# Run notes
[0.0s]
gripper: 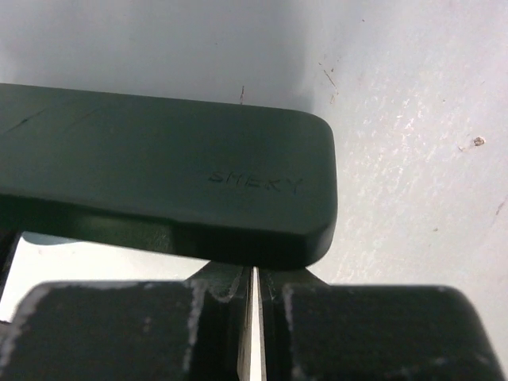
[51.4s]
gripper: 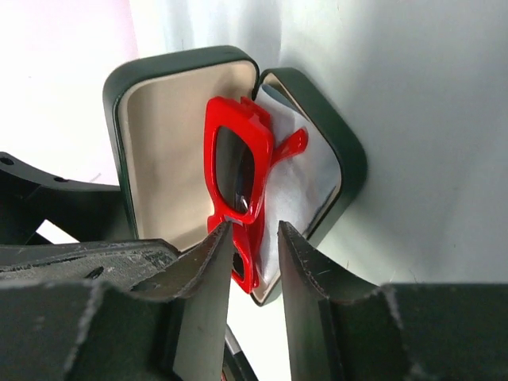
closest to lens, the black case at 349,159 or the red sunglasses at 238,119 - The black case
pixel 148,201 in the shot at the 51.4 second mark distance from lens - 168 mm
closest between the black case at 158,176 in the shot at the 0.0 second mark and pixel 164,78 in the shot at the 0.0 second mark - The black case at 158,176 in the shot at the 0.0 second mark
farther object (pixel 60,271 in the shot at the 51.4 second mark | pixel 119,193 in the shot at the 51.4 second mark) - Pixel 119,193 in the shot at the 51.4 second mark
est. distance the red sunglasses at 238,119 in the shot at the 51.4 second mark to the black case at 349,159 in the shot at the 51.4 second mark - 53 mm
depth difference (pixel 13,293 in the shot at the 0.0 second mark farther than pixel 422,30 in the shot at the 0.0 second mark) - 125 mm
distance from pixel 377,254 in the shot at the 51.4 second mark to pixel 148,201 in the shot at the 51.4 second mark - 117 mm
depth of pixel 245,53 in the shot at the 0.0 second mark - 131 mm
